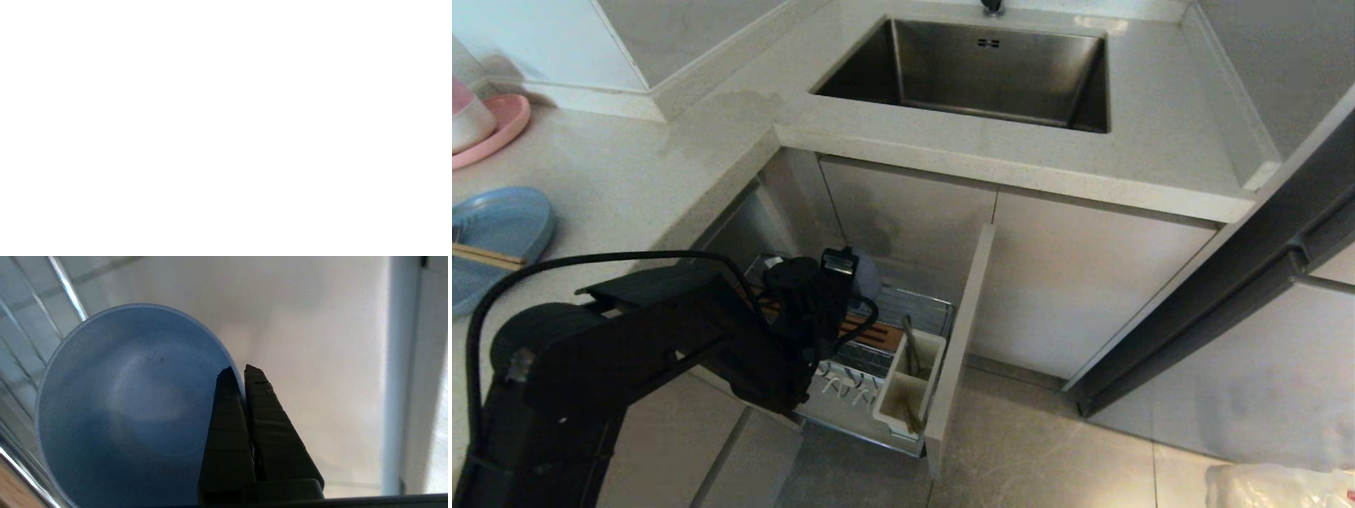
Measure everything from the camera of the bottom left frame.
distance from camera to the pale-blue bowl at pixel (132, 406) = 17 cm
distance from camera to pixel (144, 403) = 17 cm
distance from camera to pixel (205, 272) = 20 cm
distance from camera to pixel (117, 432) = 16 cm
distance from camera to pixel (413, 360) = 18 cm
distance from camera to pixel (356, 305) = 17 cm
